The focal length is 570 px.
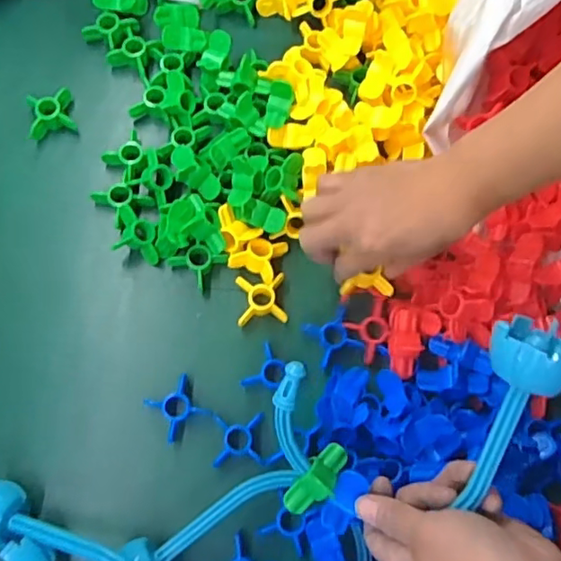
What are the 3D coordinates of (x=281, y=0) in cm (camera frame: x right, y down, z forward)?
(0.1, -27.7, 56.6)

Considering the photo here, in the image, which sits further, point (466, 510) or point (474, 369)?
point (474, 369)

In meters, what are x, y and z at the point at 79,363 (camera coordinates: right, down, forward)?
(-0.173, 0.072, 0.493)

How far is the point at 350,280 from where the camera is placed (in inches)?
17.83

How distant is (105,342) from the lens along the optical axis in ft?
1.634

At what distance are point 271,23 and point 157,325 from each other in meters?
0.328

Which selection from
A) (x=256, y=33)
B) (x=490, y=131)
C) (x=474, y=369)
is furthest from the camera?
(x=256, y=33)

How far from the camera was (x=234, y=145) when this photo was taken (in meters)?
0.514

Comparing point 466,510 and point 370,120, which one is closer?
point 466,510

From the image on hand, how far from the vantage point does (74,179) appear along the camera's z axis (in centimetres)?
53.4

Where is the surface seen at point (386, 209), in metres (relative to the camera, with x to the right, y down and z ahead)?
(0.074, -0.049, 0.398)

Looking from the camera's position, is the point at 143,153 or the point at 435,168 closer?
the point at 435,168

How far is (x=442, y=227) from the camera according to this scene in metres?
0.395

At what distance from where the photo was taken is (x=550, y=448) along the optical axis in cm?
44.4

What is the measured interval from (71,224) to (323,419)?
0.285m

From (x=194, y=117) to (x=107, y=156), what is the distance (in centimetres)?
8.8

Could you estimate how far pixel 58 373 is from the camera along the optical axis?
0.489 m

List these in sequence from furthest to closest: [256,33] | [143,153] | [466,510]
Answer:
[256,33], [143,153], [466,510]

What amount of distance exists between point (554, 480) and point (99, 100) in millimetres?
523

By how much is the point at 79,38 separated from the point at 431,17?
1.103 ft

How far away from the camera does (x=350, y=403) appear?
0.456 m

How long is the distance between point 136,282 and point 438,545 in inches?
12.57

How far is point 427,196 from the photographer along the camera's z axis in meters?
0.392
